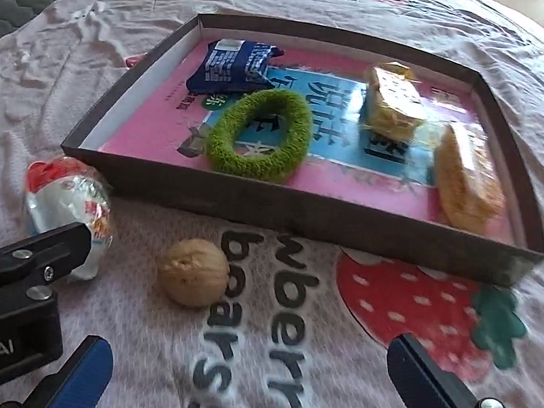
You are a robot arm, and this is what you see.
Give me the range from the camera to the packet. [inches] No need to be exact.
Roughly 5 in from the viewpoint.
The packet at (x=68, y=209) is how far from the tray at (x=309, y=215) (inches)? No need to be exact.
Just about 5 in.
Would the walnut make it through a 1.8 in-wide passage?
Yes.
